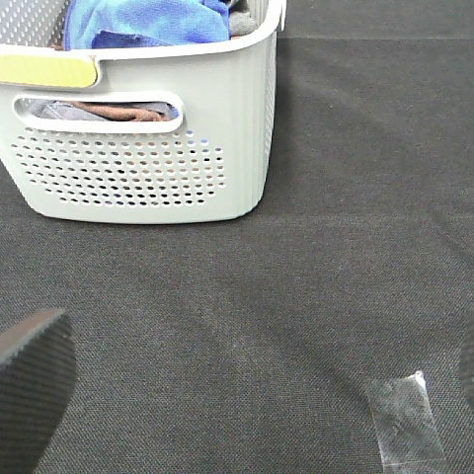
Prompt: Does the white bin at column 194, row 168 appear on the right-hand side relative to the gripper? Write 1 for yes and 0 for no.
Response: 0

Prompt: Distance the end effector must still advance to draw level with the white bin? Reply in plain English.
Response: 11.4 in from the fingertips.

